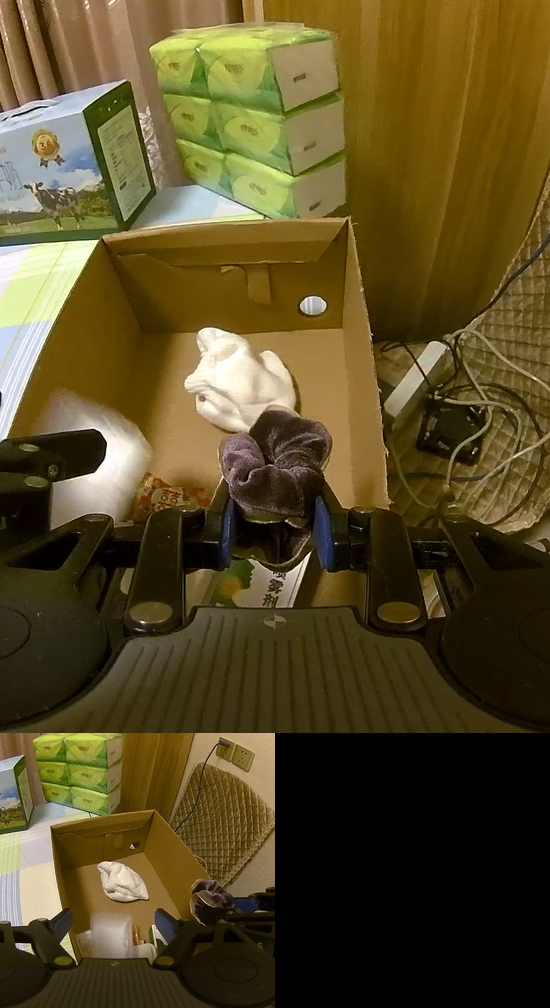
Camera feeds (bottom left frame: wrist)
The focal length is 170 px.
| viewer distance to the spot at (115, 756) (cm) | 38 |
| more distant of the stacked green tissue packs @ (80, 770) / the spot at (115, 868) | stacked green tissue packs @ (80, 770) |
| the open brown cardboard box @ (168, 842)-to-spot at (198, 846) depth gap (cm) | 41 |
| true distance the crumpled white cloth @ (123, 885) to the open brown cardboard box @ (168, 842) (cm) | 12 |
